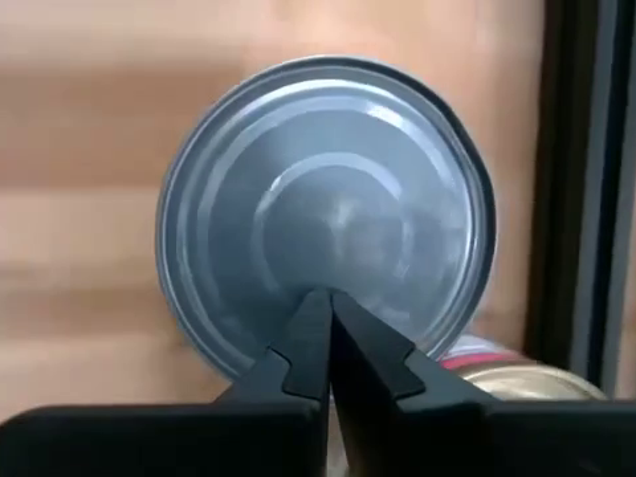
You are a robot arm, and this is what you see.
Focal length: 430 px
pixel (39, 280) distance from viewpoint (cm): 10
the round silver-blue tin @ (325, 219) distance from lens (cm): 11
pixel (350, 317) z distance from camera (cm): 9
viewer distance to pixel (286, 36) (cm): 11
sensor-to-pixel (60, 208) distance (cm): 10
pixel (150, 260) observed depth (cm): 11
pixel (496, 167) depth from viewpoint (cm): 13
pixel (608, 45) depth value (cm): 12
